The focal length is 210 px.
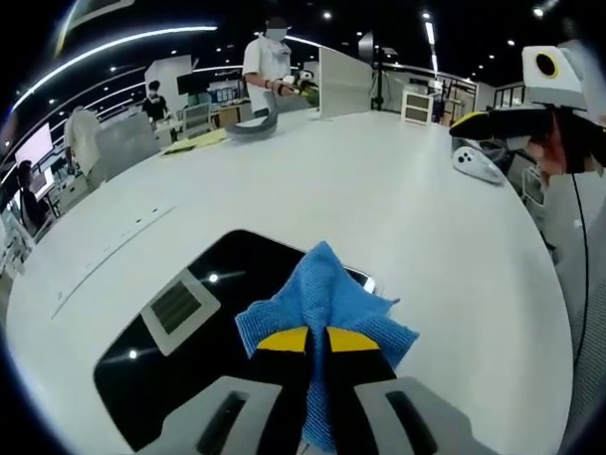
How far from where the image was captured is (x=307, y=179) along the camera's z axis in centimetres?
32.1

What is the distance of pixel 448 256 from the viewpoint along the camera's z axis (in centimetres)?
17.5

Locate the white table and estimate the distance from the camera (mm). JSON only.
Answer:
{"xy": [400, 182], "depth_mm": 306}

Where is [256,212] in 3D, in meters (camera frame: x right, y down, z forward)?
(-0.057, -0.018, 0.252)

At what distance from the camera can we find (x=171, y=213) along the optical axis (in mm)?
269

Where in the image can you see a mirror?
[161, 341]

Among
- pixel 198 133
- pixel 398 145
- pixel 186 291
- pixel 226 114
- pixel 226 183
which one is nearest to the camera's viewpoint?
pixel 186 291

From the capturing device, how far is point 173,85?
3.549 metres

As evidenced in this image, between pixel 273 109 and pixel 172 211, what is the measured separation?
1.182 m

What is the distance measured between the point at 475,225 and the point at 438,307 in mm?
161

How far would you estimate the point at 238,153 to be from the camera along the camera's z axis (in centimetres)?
47.5

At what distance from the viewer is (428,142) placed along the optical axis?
0.558m

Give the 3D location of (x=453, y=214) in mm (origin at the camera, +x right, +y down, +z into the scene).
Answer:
(203, -20, 232)

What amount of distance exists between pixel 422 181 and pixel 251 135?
466mm

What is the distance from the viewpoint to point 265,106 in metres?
1.220

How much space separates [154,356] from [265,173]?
31.2cm

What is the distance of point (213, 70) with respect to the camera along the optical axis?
431.6 centimetres

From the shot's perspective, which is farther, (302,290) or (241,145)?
(241,145)

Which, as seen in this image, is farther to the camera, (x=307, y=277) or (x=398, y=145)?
(x=398, y=145)

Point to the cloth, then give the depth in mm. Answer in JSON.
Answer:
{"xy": [325, 311], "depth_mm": 124}
